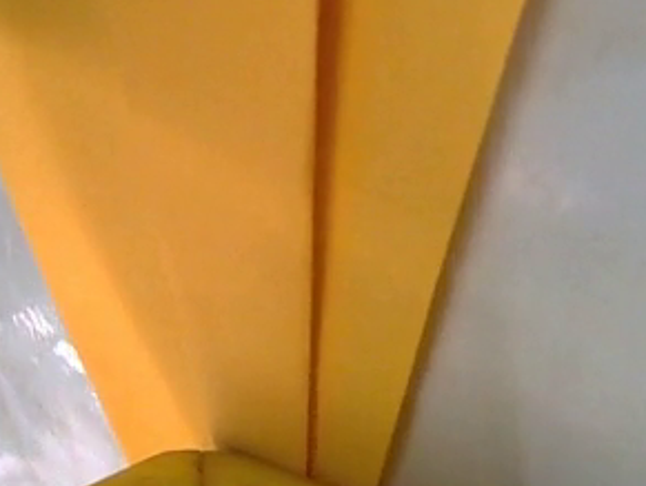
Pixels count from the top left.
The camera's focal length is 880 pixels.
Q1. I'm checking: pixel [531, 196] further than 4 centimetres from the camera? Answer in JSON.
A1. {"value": true}

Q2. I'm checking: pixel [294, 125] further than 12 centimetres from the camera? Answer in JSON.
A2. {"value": false}

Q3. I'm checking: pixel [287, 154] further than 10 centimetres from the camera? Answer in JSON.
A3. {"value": false}

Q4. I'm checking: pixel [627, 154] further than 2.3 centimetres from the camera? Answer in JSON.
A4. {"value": true}

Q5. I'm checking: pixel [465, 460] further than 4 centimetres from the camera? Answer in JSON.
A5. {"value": true}

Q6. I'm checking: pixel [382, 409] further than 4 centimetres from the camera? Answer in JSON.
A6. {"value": true}

